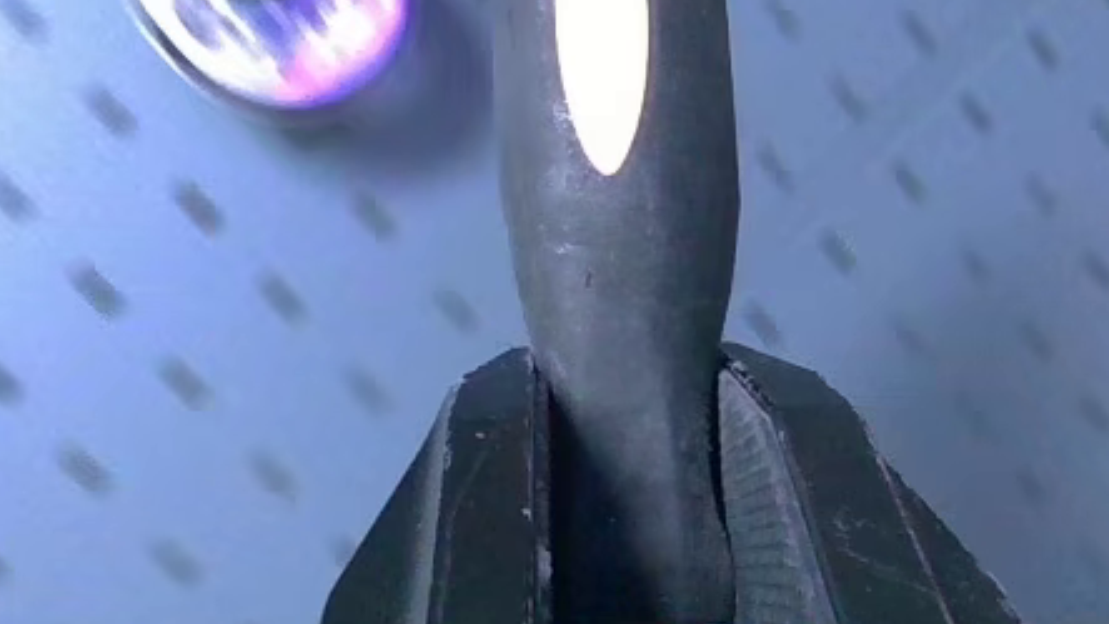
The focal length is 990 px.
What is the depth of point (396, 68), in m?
0.233
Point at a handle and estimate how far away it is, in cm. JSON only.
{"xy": [617, 116], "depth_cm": 9.4}
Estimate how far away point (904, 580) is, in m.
0.066
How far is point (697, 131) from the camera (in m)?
0.095
